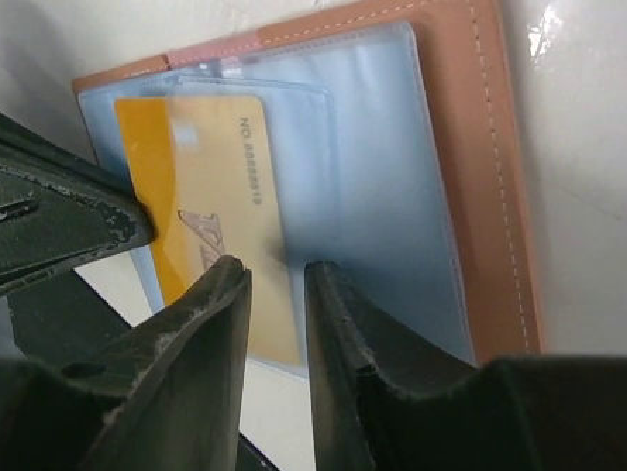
Prompt: Camera-to-point x=372, y=378 range in mm? Answer in JSON.
Response: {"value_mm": 70}

Prompt: i need the depth for point x=385, y=217
Use mm. Answer in JSON.
Response: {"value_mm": 135}

Prompt: How much is the distance from point x=385, y=217 to point x=393, y=89 in mm? Answer in JSON.
Response: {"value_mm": 32}

